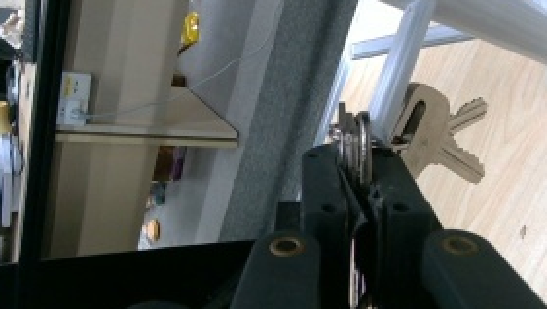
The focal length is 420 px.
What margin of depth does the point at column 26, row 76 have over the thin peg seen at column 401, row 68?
1.38 meters

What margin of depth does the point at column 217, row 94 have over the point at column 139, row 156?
0.38 meters

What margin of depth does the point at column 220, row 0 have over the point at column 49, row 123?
1.20 meters

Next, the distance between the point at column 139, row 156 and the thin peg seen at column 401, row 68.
1.78 meters

